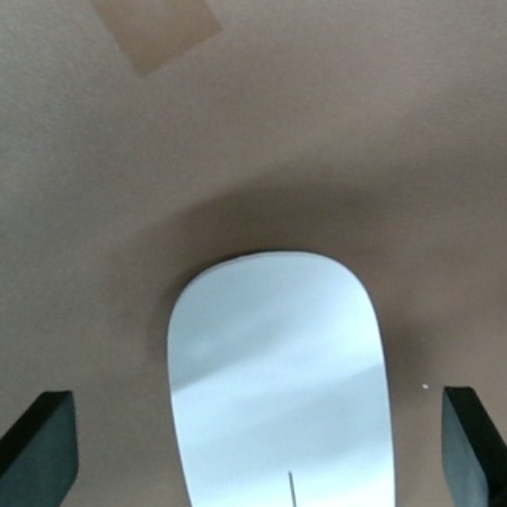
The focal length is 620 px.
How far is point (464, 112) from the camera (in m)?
0.17
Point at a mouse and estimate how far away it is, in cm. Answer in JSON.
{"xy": [275, 355], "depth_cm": 17.0}
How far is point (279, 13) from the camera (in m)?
0.15
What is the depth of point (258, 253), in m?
0.17
